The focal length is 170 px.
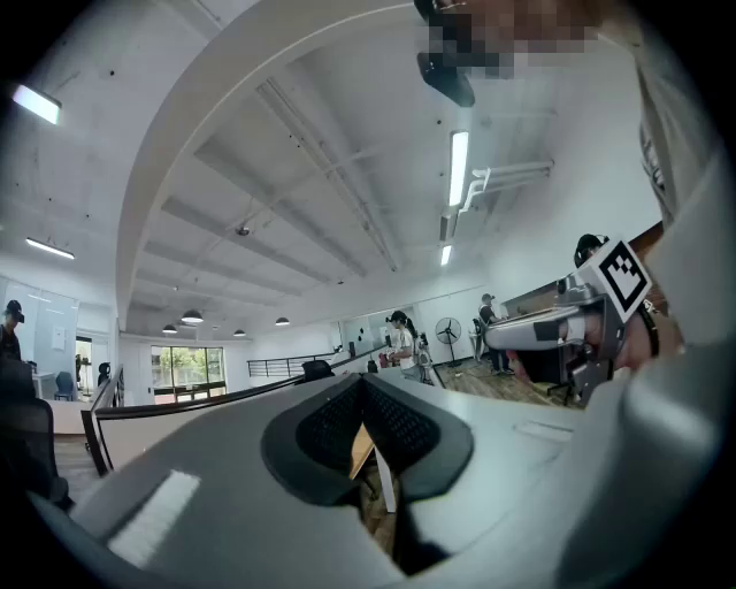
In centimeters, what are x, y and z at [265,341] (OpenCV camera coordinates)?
(-434.2, 227.7, 688.6)

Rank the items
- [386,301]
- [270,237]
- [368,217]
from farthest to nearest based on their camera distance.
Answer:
1. [386,301]
2. [270,237]
3. [368,217]

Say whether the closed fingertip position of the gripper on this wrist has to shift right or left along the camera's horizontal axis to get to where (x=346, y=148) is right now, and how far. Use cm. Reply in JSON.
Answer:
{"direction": "left", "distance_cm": 22.1}

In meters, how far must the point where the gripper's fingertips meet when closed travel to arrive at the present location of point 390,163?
2.821

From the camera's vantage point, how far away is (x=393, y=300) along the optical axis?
593.3 cm

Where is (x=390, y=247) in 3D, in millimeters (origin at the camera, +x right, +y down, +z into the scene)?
(699, -1088, 4389)

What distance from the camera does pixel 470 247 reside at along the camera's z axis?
15.854 feet

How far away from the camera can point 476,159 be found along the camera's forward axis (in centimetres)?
194.5

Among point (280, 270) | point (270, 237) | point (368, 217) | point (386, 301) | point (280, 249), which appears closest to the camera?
point (368, 217)

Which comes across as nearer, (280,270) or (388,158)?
(388,158)

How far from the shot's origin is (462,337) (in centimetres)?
483.6

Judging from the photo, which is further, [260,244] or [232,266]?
[232,266]

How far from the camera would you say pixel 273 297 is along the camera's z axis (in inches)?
259.70

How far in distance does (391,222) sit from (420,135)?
6.397 ft

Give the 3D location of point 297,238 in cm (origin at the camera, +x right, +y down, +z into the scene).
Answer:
(-158.2, -122.2, 390.6)

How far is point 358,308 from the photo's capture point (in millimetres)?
6259

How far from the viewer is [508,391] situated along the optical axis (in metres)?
1.988

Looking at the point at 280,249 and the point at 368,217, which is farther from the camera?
the point at 280,249

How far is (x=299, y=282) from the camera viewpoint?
630.3 centimetres

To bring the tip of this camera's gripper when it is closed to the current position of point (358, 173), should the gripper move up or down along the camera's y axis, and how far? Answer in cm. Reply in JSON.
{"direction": "up", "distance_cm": 175.0}

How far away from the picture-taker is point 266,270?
16.390 ft

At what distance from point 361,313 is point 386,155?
497.6 cm

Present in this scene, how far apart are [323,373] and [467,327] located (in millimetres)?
4894

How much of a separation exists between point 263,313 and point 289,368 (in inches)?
107.40

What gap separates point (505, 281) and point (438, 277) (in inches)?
82.27

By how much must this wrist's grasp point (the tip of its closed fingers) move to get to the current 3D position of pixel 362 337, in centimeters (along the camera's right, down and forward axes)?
(-3.3, 177.3, 631.9)

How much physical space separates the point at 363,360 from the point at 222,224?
3875mm
